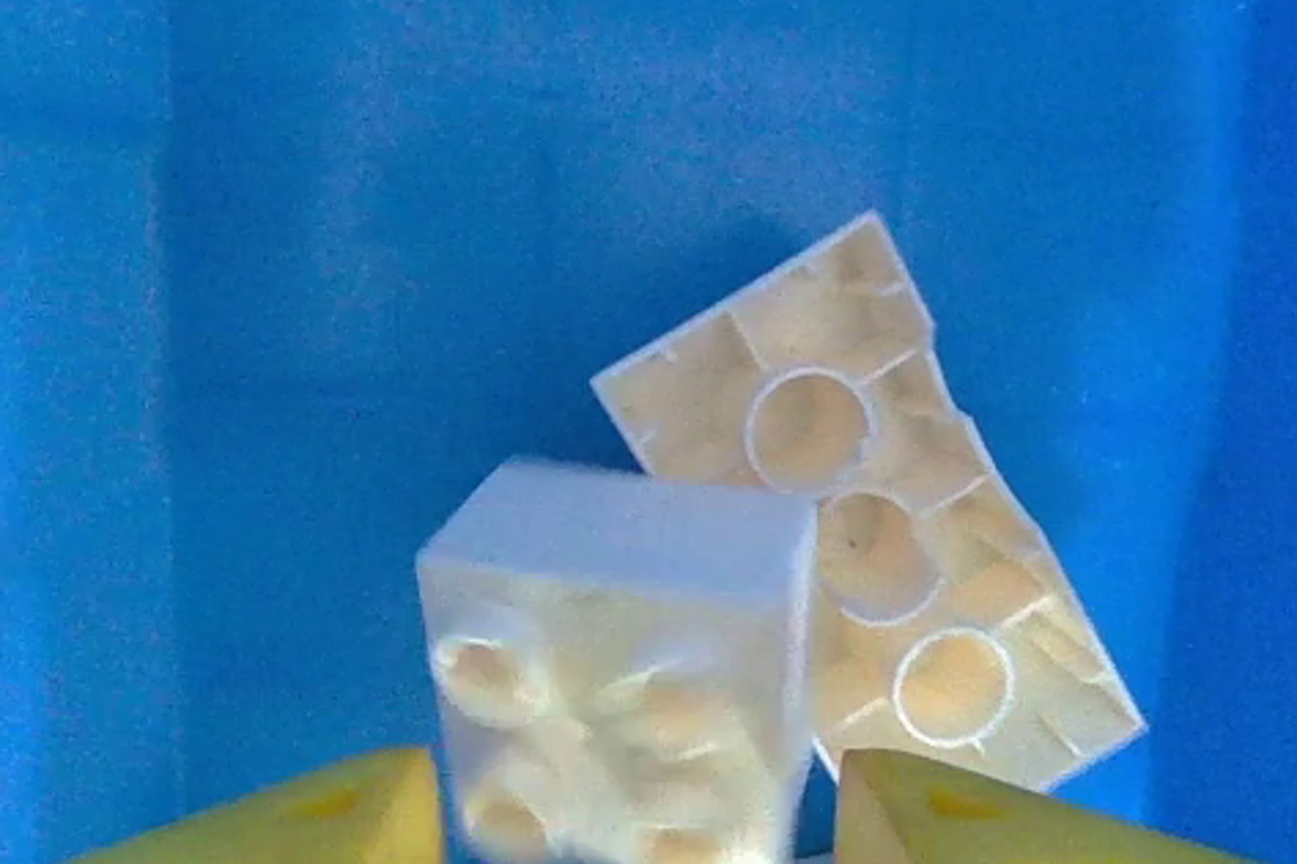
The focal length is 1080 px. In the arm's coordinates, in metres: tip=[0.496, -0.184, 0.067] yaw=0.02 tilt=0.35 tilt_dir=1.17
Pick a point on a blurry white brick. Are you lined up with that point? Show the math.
Blurry white brick: pixel (618, 687)
Where the gripper would land: (637, 808)
Error right in the picture ~ -0.003 m
Error up in the picture ~ 0.013 m
Picture right, in the arm's axes = (cos(yaw), sin(yaw)) = (cos(0.02), sin(0.02)) = (1.000, 0.020)
Picture up, in the arm's axes = (-sin(yaw), cos(yaw)) = (-0.020, 1.000)
Move = error right * picture right + error up * picture up = -0.003 * (1.000, 0.020) + 0.013 * (-0.020, 1.000) = (-0.003, 0.013) m
Goal = tip + move = (0.496, -0.184) + (-0.003, 0.013) = (0.493, -0.171) m
Length of the move = sqrt((-0.003)**2 + 0.013**2) = 0.013 m
Lined up (within 0.02 m)? 0.013 < 0.02, so yes
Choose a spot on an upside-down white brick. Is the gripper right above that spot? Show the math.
Upside-down white brick: pixel (865, 508)
Where the gripper would land: (637, 808)
Error right in the picture ~ 0.025 m
Error up in the picture ~ 0.021 m
Picture right, in the arm's axes = (cos(yaw), sin(yaw)) = (cos(0.02), sin(0.02)) = (1.000, 0.020)
Picture up, in the arm's axes = (-sin(yaw), cos(yaw)) = (-0.020, 1.000)
Move = error right * picture right + error up * picture up = 0.025 * (1.000, 0.020) + 0.021 * (-0.020, 1.000) = (0.025, 0.022) m
Goal = tip + move = (0.496, -0.184) + (0.025, 0.022) = (0.521, -0.162) m
Length of the move = sqrt(0.025**2 + 0.022**2) = 0.033 m
Lined up (within 0.02 m)? 0.033 >= 0.02, so no
